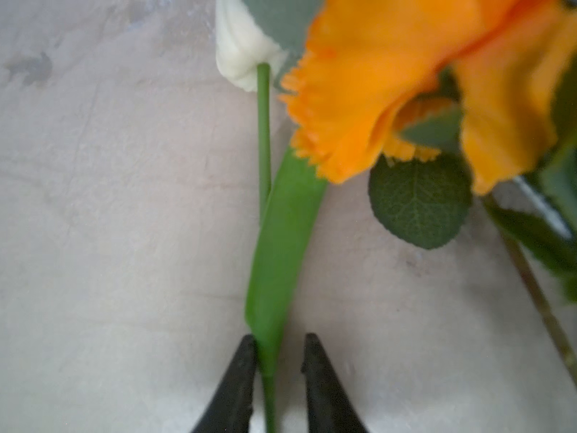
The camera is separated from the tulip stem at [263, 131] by 9.6 cm.
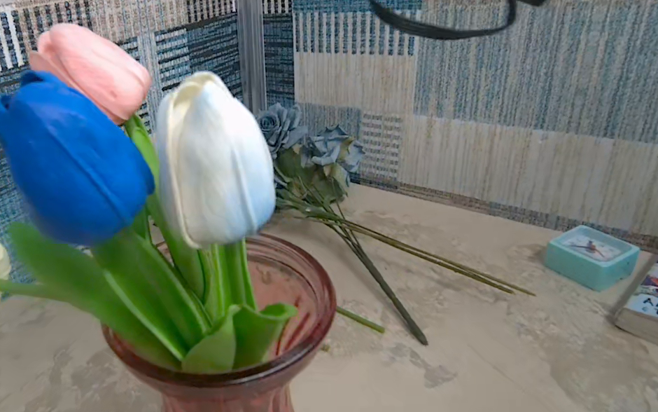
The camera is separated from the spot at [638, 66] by 65.5 cm.
